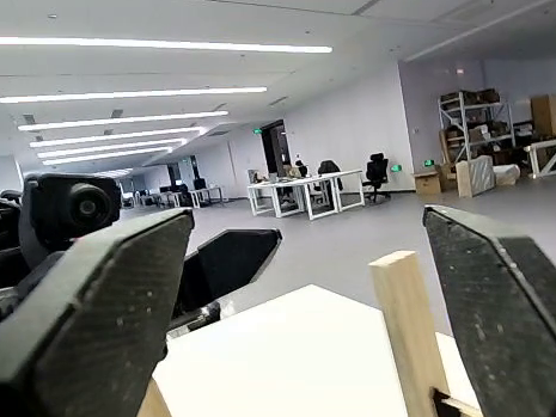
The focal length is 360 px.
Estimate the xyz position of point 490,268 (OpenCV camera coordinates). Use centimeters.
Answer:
(4.0, 1.1, 6.7)

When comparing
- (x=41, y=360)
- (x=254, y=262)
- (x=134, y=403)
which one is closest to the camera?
(x=41, y=360)

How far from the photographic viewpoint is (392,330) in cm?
22.4

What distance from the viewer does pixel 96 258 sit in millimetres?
68

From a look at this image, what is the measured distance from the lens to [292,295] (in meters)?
0.89

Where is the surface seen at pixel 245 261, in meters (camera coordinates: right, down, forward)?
(-0.016, 0.026, 0.179)

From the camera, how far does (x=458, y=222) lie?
3.16 inches

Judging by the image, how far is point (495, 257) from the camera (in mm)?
65

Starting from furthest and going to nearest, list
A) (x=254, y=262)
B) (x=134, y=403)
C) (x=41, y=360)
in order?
1. (x=254, y=262)
2. (x=134, y=403)
3. (x=41, y=360)

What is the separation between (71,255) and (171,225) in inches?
0.98

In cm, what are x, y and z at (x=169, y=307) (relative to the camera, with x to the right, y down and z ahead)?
(-2.6, 2.4, 9.0)

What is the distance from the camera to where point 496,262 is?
65 mm

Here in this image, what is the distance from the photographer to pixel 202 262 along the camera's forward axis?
19.4cm

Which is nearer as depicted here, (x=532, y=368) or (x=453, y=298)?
(x=532, y=368)

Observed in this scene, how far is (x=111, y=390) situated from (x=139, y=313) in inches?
0.56

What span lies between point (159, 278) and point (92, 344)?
2.3 cm

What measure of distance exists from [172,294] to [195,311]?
11.0 cm

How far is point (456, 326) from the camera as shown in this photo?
8.4 cm

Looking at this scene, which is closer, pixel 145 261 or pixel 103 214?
pixel 145 261

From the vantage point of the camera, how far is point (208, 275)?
0.19m

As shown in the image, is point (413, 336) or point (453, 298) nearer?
point (453, 298)

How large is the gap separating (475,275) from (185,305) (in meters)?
0.16

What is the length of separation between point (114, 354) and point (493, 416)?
7.2 centimetres
